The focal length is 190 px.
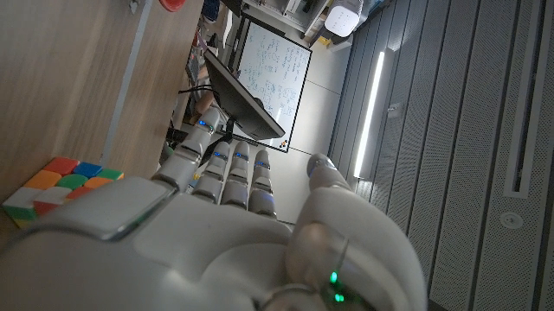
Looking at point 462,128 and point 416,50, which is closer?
point 462,128

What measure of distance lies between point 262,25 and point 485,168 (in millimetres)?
2117

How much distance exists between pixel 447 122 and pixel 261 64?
5.563 feet

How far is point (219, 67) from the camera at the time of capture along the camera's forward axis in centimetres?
64.2

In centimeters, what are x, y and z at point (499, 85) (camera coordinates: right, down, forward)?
(129.1, -39.2, 109.8)

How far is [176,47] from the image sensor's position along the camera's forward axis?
0.432 m

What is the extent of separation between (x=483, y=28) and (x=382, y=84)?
70.5 centimetres

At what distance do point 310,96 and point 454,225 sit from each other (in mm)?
1880

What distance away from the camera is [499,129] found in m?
1.054

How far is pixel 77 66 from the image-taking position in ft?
0.620

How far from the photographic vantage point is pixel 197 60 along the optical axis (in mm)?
1135

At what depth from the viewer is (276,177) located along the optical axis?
96.10 inches

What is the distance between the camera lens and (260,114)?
0.686m

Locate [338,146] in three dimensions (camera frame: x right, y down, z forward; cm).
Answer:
(82.4, -15.9, 240.3)

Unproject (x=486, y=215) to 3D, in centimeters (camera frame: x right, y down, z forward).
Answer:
(113.7, 27.4, 102.6)

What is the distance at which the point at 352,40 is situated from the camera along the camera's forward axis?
266.3 cm

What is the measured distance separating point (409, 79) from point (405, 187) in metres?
0.892

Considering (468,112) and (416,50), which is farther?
(416,50)

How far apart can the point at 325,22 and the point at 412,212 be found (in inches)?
70.36

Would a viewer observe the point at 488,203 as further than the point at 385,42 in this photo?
No

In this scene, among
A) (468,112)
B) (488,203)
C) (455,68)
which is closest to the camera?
(488,203)

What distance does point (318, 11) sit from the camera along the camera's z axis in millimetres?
1955

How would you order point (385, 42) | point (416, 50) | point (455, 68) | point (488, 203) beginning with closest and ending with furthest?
1. point (488, 203)
2. point (455, 68)
3. point (416, 50)
4. point (385, 42)
